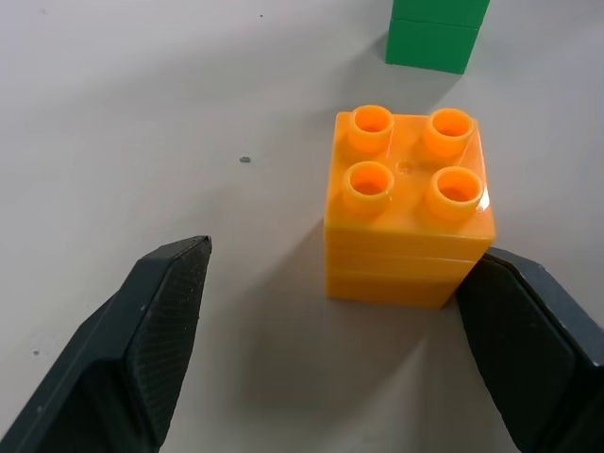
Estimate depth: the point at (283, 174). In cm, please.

12.7 cm.

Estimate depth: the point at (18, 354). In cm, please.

10.4 cm.

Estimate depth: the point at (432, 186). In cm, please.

7.0 cm.

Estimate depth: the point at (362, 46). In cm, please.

16.0 cm.

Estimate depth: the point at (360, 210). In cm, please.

7.3 cm.

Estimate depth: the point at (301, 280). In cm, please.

10.6 cm.

